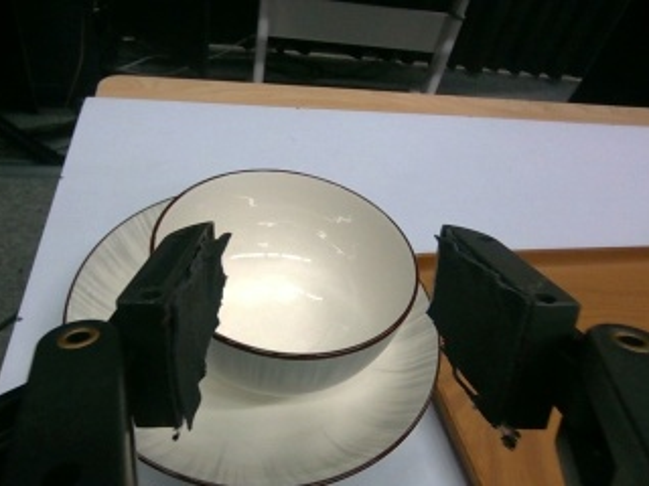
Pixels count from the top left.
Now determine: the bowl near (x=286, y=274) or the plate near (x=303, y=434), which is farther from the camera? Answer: bowl
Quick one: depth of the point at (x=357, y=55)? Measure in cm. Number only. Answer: 222.4
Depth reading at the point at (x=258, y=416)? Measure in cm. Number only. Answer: 19.9
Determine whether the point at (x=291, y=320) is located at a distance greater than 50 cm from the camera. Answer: no
